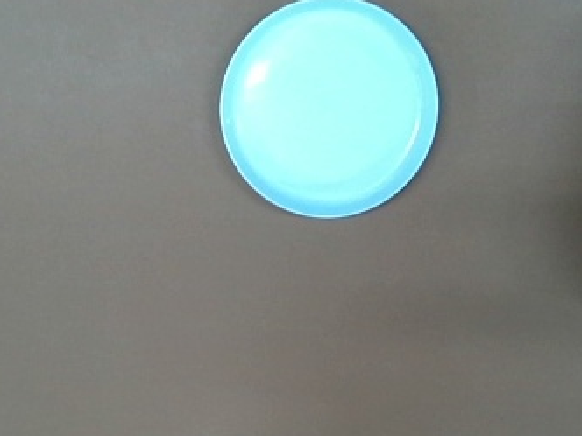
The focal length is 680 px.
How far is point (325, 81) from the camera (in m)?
0.586
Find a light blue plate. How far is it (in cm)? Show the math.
Pixel: (328, 105)
Edges: (220, 107), (437, 107)
Apparent size = 437 - 220 = 217 px
Physical size ~ 18.5 cm
Distance from the camera = focal length * physical size / apparent size = 680 * 18.5 / 217 = 58.0 cm
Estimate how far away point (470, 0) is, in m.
0.568
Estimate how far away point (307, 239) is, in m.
0.624
